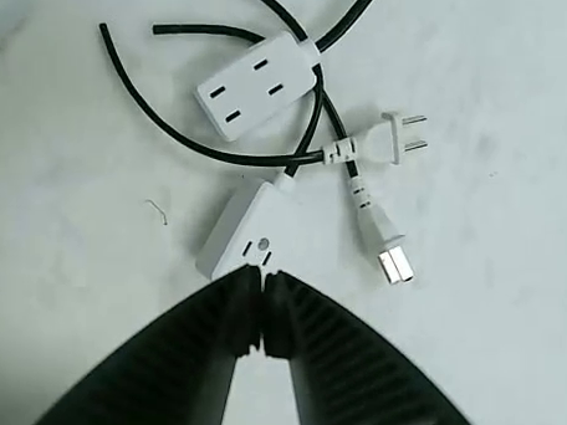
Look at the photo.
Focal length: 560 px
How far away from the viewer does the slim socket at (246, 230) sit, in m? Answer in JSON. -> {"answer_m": 0.234}
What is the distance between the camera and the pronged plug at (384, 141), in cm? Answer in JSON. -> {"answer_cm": 24.9}
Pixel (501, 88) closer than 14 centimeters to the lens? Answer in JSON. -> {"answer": false}
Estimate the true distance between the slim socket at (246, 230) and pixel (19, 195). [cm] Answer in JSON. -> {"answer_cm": 10.5}
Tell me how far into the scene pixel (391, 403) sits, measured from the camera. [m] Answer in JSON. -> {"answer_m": 0.089}
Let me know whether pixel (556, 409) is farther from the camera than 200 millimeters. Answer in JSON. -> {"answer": true}
